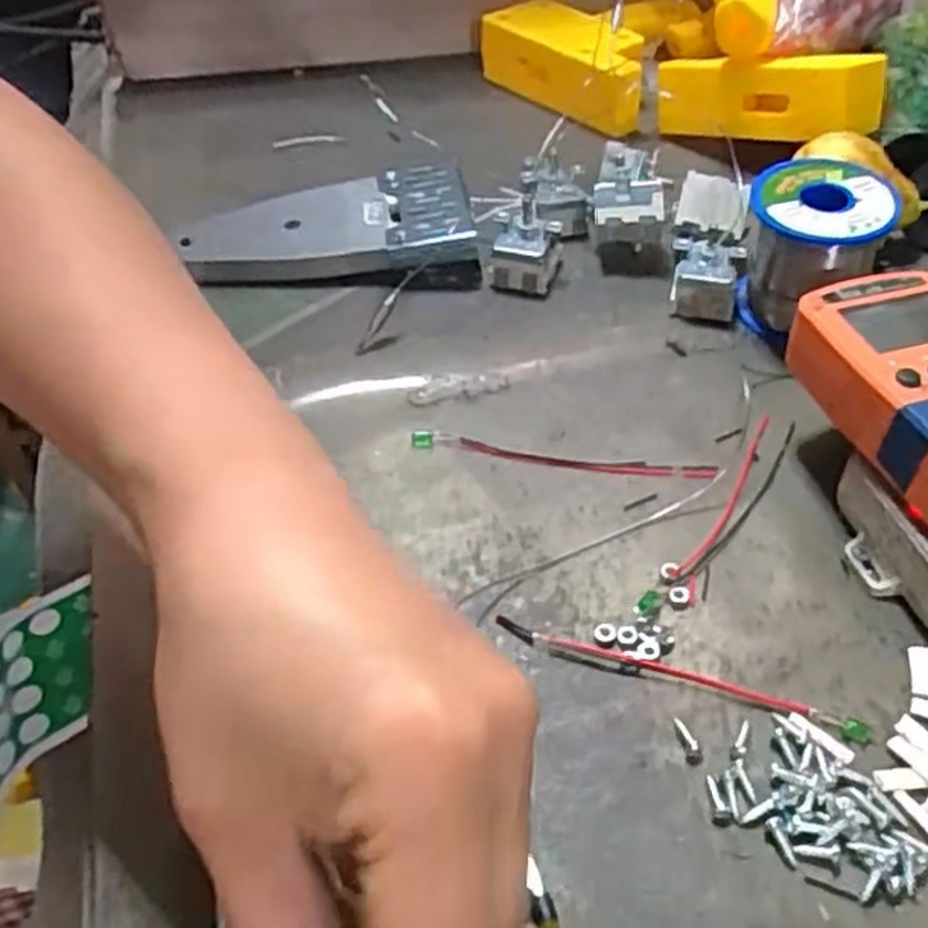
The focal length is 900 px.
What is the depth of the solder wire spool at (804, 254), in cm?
42.6
